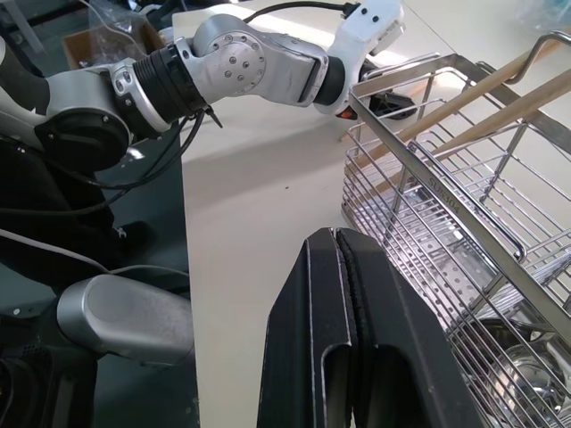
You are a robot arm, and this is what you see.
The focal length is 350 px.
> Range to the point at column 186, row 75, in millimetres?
286 millimetres.
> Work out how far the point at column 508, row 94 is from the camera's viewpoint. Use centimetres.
19.3 centimetres.
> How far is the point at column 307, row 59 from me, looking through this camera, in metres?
0.308 metres.
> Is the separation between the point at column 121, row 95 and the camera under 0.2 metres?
No.
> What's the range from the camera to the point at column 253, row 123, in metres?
0.429 metres.
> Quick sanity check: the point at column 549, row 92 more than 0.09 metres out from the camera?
Yes.
